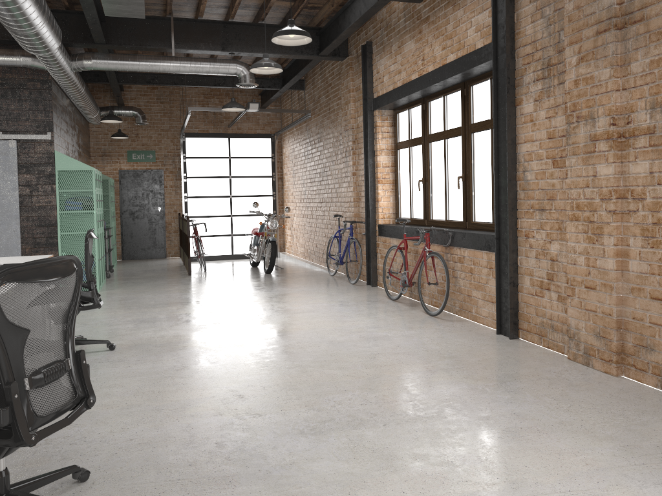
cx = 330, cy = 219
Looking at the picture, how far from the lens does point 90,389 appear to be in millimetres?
2490

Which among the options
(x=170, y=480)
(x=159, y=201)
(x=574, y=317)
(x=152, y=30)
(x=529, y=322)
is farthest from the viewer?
(x=159, y=201)

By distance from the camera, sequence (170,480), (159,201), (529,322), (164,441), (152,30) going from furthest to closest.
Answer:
(159,201) → (152,30) → (529,322) → (164,441) → (170,480)

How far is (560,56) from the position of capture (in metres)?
4.50

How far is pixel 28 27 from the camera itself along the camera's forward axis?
553 centimetres

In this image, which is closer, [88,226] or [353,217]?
[88,226]

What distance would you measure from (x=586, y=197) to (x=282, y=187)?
419 inches

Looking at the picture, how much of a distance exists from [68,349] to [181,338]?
3.06 meters

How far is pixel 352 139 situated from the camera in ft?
29.9

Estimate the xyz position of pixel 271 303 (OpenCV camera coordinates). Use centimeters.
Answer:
(-75, 106, 722)

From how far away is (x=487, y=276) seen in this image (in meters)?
5.58

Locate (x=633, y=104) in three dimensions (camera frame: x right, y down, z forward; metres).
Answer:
(2.02, -0.76, 3.83)

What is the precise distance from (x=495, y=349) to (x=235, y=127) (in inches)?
412

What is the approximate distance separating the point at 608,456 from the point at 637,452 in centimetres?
16

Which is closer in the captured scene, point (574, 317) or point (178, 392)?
point (178, 392)

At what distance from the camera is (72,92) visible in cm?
897

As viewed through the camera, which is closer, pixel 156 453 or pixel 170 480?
pixel 170 480

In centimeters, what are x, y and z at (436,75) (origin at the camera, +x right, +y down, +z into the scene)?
(119, -161, 642)

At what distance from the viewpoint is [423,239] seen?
608 centimetres

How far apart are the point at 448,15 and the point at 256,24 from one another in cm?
367

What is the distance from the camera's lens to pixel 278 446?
9.83 ft

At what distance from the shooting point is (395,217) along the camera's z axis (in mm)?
8331

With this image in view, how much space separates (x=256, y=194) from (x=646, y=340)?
11.2m
